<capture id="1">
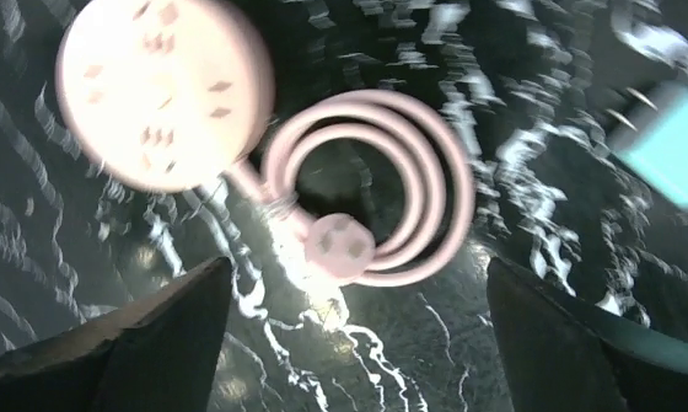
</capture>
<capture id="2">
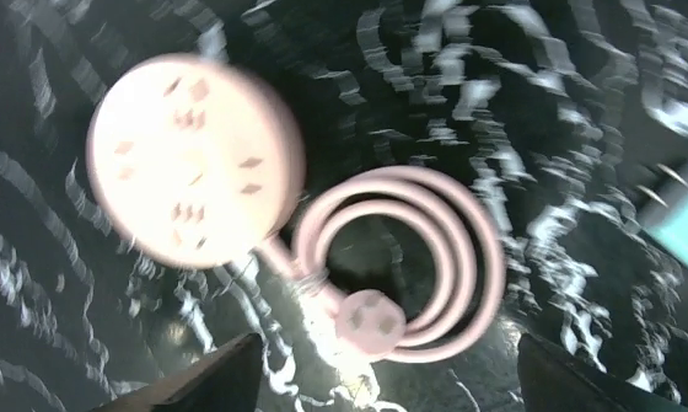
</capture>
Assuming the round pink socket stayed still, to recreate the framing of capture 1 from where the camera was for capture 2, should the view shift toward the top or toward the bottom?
toward the bottom

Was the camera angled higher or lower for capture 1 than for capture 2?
lower

